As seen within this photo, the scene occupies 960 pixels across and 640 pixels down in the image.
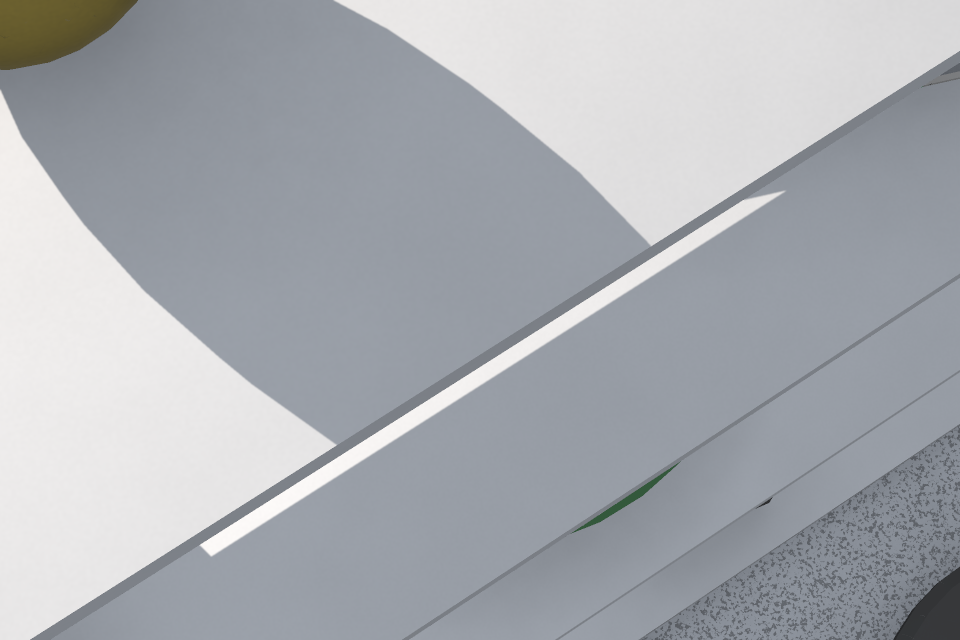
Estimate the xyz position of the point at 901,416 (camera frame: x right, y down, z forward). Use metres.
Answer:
(0.174, 0.040, 0.810)

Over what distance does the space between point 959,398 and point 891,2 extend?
22.07 inches

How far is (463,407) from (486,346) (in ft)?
0.60

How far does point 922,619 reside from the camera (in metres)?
0.77

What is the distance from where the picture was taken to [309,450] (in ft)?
0.84

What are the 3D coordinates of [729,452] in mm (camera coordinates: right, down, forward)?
(79, 42, 622)

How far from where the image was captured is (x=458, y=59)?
27.3cm

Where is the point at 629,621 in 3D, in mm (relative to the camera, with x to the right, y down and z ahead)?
(60, 121, 785)

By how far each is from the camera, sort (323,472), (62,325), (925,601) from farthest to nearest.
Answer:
(925,601)
(323,472)
(62,325)

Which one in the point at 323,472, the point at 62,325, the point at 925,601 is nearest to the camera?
the point at 62,325

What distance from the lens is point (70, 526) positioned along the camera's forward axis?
253 mm

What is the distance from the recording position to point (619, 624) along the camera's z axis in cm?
78.5

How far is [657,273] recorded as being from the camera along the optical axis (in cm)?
45.2

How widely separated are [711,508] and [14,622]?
1.283 ft

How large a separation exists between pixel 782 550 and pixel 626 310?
374 mm

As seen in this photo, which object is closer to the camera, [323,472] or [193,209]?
[193,209]

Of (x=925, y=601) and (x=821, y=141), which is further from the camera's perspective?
(x=925, y=601)

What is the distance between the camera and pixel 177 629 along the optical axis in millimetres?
428

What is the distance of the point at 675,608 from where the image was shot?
30.96 inches

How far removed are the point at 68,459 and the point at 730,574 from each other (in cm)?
56.3

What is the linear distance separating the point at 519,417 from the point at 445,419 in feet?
0.06

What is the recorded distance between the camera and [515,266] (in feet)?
0.86

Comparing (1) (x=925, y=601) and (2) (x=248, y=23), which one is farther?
(1) (x=925, y=601)
